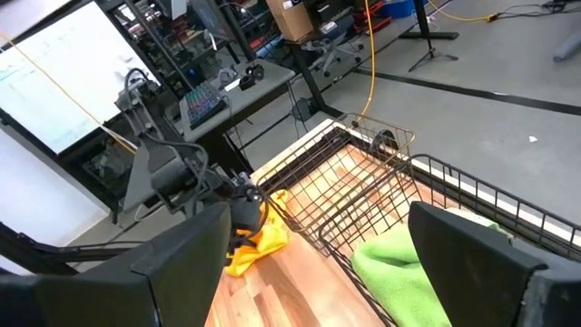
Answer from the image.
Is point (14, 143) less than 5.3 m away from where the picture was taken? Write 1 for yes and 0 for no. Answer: 1
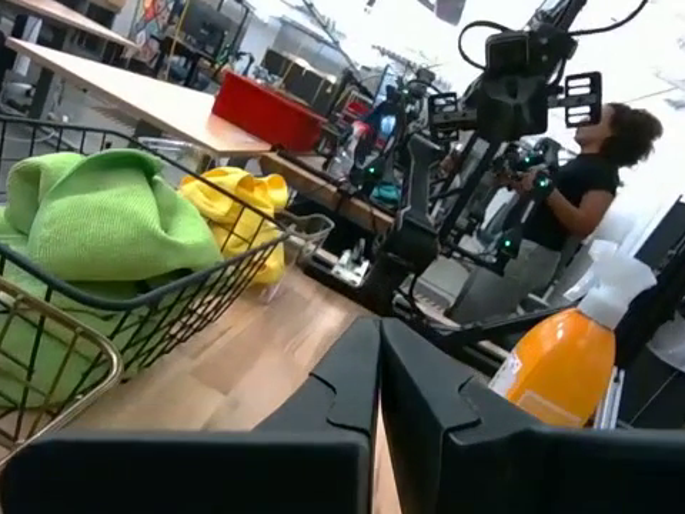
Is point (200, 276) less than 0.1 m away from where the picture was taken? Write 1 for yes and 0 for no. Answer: 0
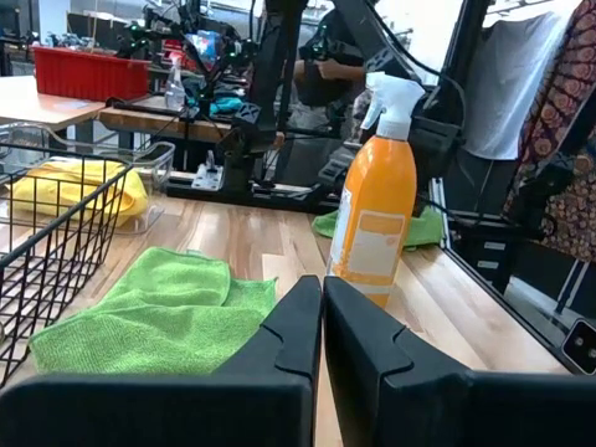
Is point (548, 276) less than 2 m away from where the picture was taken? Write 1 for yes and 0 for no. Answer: 0
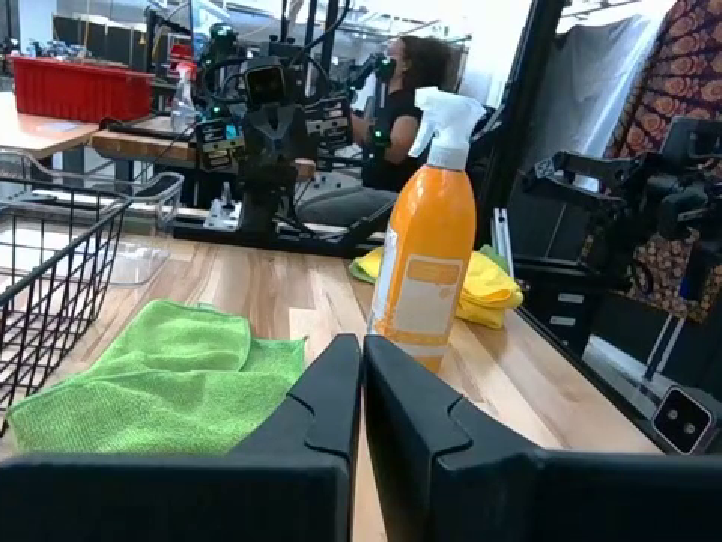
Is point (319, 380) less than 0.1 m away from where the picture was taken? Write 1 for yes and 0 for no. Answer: 1
